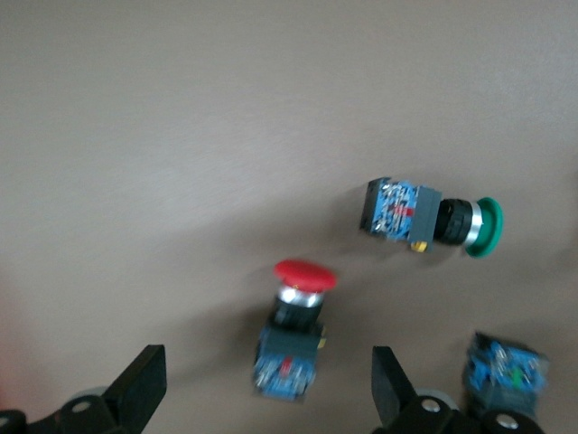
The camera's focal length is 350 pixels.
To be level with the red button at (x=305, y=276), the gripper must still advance five centimetres.
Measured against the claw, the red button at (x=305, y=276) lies right.
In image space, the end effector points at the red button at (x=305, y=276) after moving up.
